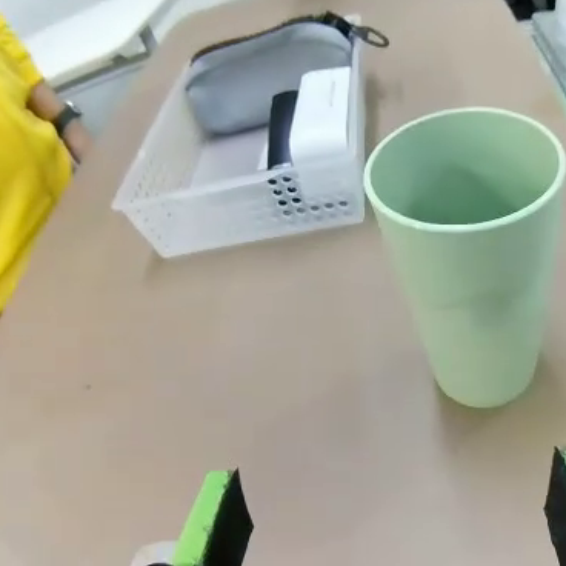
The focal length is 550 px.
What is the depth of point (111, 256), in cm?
52.2
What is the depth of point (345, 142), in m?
0.422
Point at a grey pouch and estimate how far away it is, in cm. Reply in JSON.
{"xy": [236, 76], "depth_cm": 55.1}
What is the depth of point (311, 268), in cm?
44.1
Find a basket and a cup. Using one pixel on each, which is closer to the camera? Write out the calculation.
Basket: pixel (194, 194), depth: about 42.3 cm
Cup: pixel (465, 182), depth: about 28.4 cm
Compare the depths: 28.4 < 42.3
Closer: cup
